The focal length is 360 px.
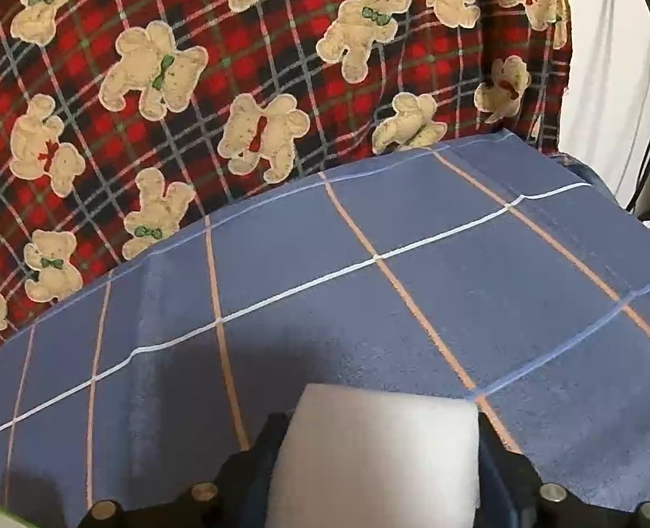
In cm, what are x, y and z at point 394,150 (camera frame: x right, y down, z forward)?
(5.4, -9.5, 28.7)

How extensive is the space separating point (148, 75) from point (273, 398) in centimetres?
21.2

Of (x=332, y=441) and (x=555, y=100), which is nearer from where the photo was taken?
(x=332, y=441)

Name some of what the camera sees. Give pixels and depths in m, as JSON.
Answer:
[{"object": "white foam block", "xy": [378, 481], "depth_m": 0.080}]

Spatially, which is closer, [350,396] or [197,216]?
[350,396]

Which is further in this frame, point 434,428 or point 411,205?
point 411,205

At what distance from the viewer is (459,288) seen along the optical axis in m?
0.164

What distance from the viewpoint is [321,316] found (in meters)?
0.169

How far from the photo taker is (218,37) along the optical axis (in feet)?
0.638

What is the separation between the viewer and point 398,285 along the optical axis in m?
0.174

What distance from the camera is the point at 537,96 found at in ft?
0.831

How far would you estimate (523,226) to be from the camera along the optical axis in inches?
7.35

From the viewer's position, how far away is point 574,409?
10.3 centimetres

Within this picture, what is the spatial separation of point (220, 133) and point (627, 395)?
0.904 ft

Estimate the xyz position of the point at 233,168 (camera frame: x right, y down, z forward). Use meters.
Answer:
(-0.068, -0.071, 0.255)

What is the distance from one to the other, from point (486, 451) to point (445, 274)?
104 millimetres

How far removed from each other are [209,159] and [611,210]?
0.912ft

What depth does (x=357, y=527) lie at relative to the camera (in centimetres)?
7.1
